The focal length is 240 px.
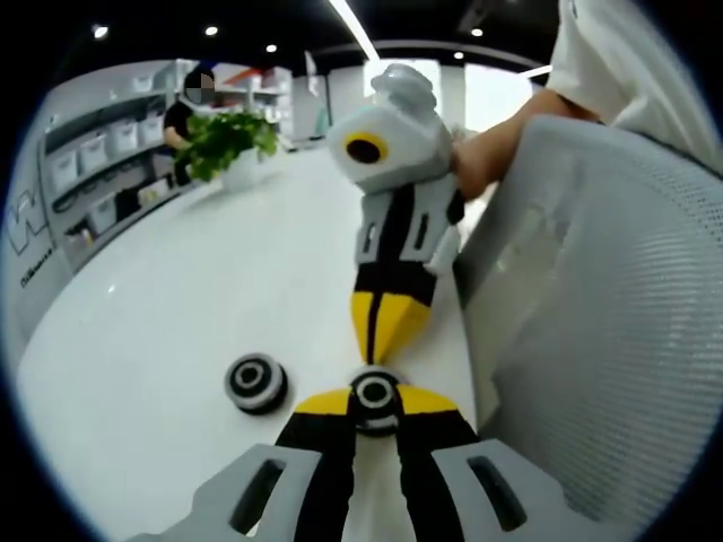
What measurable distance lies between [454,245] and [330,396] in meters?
0.11

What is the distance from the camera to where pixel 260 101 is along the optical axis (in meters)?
2.68

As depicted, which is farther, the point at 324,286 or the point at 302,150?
the point at 302,150

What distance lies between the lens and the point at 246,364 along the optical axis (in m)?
0.14

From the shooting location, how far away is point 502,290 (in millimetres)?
182

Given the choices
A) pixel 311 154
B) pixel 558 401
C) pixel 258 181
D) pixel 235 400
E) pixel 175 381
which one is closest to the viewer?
pixel 558 401

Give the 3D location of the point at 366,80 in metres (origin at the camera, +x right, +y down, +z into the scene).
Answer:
(-0.057, -3.998, 3.662)

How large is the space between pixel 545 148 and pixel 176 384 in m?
0.37

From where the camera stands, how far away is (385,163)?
0.14m

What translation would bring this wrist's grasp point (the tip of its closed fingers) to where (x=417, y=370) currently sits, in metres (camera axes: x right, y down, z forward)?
(0.029, 0.005, 0.038)

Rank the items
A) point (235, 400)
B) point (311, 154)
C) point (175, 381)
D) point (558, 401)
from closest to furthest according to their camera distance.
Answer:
point (558, 401)
point (235, 400)
point (175, 381)
point (311, 154)

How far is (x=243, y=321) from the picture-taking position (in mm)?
197

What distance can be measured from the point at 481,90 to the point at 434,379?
17.937ft

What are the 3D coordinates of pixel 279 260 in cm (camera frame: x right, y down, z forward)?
(-11.0, -2.2, 28.1)

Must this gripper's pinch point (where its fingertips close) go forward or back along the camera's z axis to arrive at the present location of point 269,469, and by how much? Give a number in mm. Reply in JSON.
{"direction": "back", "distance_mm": 68}

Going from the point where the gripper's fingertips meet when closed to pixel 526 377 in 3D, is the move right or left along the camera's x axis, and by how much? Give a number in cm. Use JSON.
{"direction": "right", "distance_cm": 9.7}

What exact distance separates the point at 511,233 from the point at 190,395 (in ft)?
1.00

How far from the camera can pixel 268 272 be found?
26.0 centimetres

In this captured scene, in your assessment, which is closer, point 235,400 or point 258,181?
point 235,400

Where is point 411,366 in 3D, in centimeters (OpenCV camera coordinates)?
(2.9, 6.1, 15.7)

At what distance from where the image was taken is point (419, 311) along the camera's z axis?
0.14 m

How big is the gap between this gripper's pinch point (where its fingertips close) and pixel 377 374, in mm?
19

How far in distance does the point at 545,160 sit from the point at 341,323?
0.23m

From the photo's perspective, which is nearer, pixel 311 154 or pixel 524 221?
pixel 524 221

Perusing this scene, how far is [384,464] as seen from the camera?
102 millimetres

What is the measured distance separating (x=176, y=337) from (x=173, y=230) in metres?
0.44

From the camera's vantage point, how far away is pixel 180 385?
0.14 metres
